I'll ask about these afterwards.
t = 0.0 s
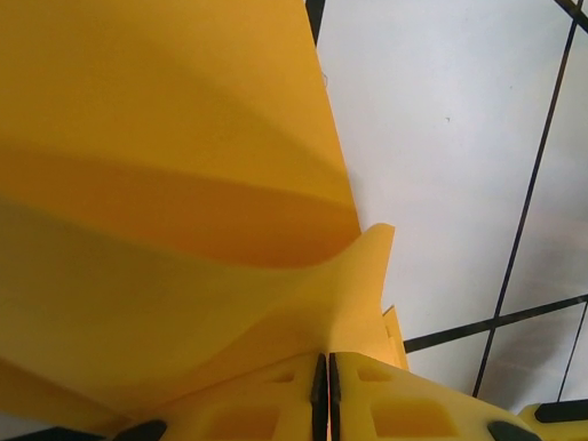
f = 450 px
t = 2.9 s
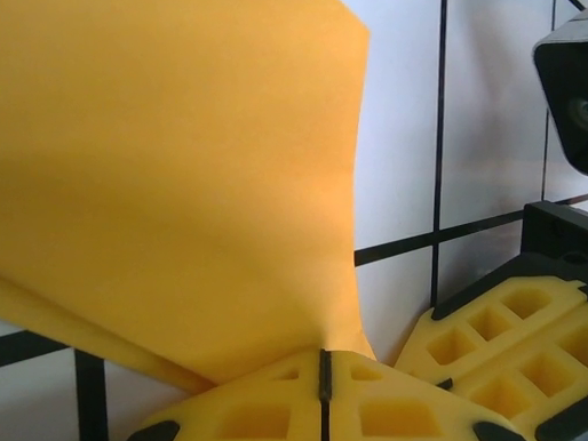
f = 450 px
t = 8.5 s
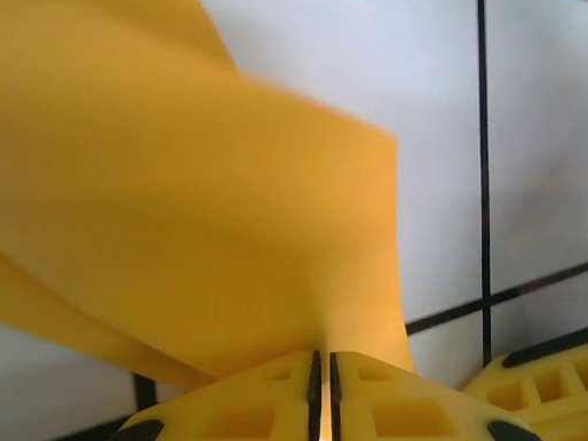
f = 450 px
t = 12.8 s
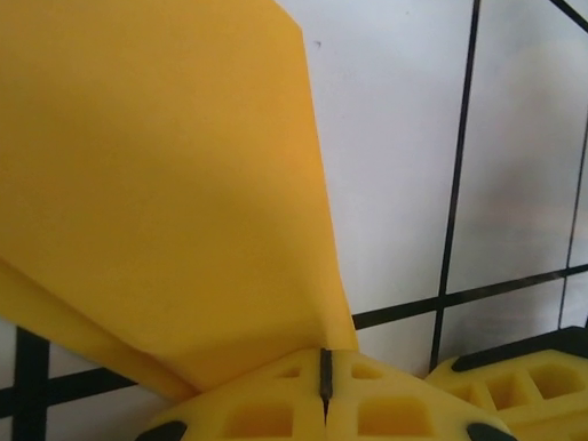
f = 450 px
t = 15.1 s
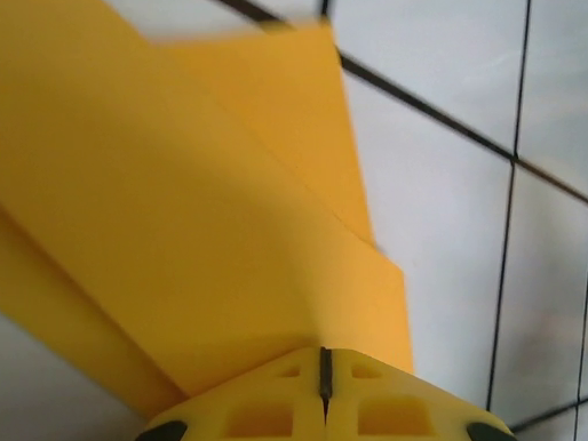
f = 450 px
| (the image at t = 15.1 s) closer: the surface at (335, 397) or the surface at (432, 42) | The surface at (335, 397). |
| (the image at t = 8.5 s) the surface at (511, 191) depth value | 0.138 meters. |
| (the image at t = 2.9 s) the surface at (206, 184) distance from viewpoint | 0.069 meters. |
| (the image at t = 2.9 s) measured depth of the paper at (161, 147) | 0.064 meters. |
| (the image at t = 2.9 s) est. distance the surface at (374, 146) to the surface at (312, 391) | 0.060 meters. |
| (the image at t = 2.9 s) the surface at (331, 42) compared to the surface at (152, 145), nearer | The surface at (152, 145). |
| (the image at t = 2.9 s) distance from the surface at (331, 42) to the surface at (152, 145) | 0.042 meters. |
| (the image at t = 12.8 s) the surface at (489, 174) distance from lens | 0.134 meters. |
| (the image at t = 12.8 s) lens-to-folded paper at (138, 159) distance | 0.060 meters. |
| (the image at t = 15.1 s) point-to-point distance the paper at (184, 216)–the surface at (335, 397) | 0.037 meters. |
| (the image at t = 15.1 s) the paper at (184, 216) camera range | 0.072 meters. |
